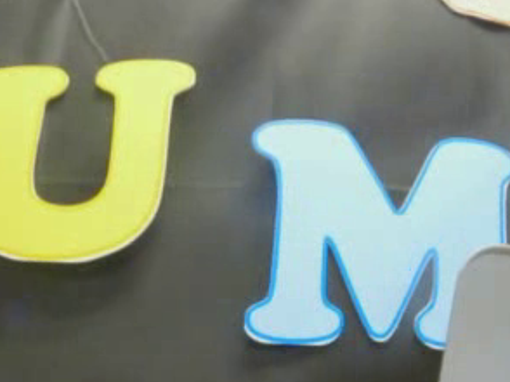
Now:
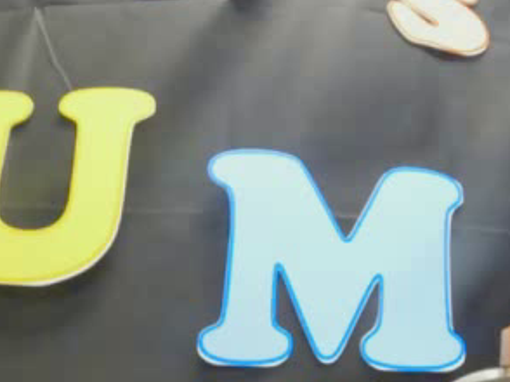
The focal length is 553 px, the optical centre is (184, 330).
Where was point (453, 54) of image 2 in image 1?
[500, 25]
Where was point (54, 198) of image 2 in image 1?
[93, 173]
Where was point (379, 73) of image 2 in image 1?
[425, 44]
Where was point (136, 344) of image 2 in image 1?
[181, 323]
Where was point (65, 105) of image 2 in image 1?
[102, 78]
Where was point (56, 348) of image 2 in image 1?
[98, 327]
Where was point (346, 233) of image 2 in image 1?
[398, 206]
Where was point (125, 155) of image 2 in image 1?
[166, 127]
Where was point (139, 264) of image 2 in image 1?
[183, 239]
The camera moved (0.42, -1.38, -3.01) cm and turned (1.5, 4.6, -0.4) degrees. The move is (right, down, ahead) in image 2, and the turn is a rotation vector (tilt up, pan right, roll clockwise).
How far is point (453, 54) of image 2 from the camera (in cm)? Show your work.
Same point in image 1: (500, 25)
Lens distortion: too large to triangulate
Depth by eye ~ 71.1 cm
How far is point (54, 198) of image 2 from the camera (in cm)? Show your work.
Same point in image 1: (93, 173)
Lens distortion: too large to triangulate
Depth by eye ~ 72.4 cm
